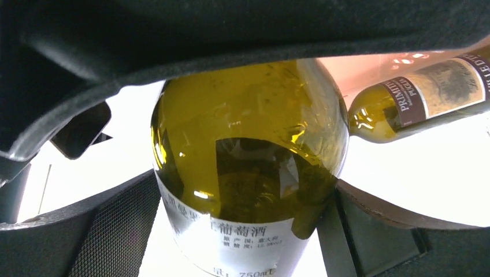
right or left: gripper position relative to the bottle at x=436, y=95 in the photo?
left
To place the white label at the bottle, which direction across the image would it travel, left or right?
right
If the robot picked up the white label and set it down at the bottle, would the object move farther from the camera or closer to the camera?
farther
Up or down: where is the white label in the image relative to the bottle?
down
